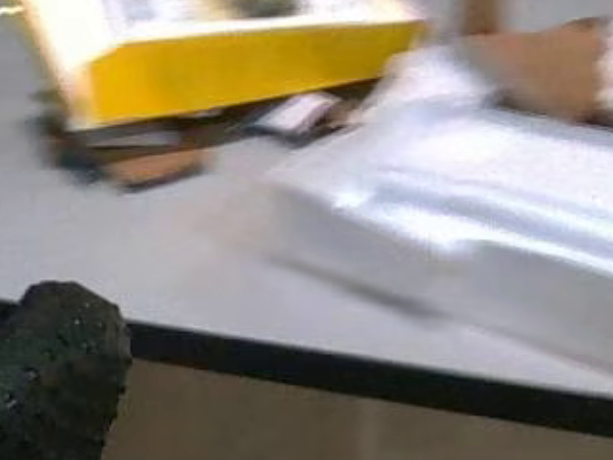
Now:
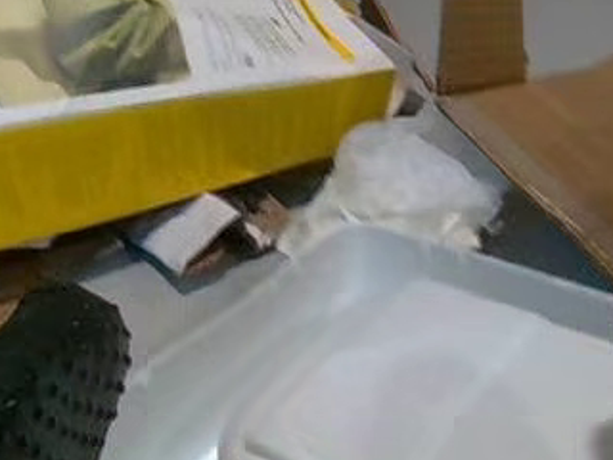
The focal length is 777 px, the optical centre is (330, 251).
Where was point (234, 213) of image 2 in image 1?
[325, 100]
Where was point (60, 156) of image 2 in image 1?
[231, 55]
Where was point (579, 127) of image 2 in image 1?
[535, 59]
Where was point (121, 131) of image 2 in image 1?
[265, 43]
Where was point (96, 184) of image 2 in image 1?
[246, 76]
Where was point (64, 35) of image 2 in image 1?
out of view
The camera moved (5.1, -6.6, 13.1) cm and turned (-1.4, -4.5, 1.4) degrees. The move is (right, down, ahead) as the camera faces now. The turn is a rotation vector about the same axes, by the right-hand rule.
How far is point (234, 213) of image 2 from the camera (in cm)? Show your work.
In image 1: (325, 100)
Lens distortion: small
Corrected for the turn = (325, 100) rotated by (1.4, 4.5, -1.4) degrees = (382, 79)
Parallax in x = 382 - 234 = 148 px
Pixels from centre = 382 - 330 = 52 px
Depth = (focal length * move right - pixels from centre * move ahead) / parallax = (777 * 5.1 - 52 * 13.1) / 148 = (3962.7 - 681.2) / 148 = 3281.5 / 148 = 22.2 cm
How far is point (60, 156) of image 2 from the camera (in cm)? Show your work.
In image 1: (231, 55)
Lens distortion: small
Corrected for the turn = (231, 55) rotated by (1.4, 4.5, -1.4) degrees = (287, 38)
Parallax in x = 287 - 60 = 227 px
Pixels from centre = 287 - 330 = -43 px
Depth = (focal length * move right - pixels from centre * move ahead) / parallax = (777 * 5.1 - (-43) * 13.1) / 227 = (3962.7 - (-563.3)) / 227 = 4526 / 227 = 19.9 cm
